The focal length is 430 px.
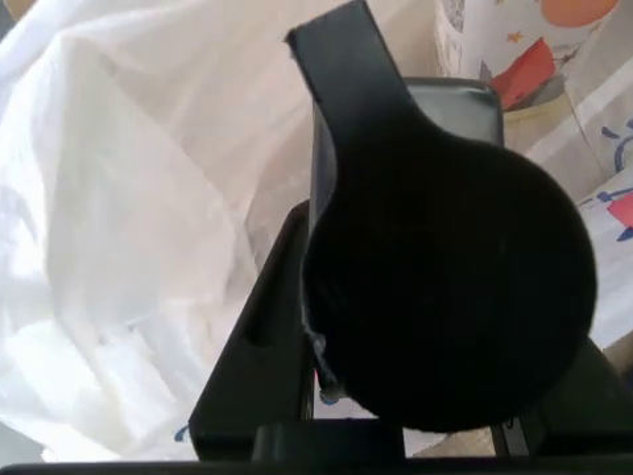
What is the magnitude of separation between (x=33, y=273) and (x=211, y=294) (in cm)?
6.7

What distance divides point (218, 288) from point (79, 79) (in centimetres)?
9.3

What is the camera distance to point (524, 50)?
0.14m

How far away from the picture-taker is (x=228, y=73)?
0.511 ft

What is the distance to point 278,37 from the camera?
0.16 meters

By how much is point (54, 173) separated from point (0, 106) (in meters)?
0.02

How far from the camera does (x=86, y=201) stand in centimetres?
14.7

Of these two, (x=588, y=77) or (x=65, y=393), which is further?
(x=588, y=77)

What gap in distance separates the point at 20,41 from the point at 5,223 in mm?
52

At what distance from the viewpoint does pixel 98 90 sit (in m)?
0.14

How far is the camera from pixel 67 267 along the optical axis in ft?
0.47

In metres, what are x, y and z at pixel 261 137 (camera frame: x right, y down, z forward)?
(-0.022, -0.042, 0.182)

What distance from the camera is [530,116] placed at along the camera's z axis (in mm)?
182

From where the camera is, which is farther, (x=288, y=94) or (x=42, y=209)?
(x=288, y=94)

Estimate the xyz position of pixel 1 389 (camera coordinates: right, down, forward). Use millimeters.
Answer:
(-92, 45, 133)

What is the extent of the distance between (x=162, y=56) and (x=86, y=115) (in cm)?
3.0

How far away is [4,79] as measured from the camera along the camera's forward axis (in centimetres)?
13.0

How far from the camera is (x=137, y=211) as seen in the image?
158 millimetres

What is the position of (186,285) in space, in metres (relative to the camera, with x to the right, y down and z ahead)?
(-0.052, 0.019, 0.179)

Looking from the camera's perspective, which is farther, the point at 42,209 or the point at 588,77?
the point at 588,77
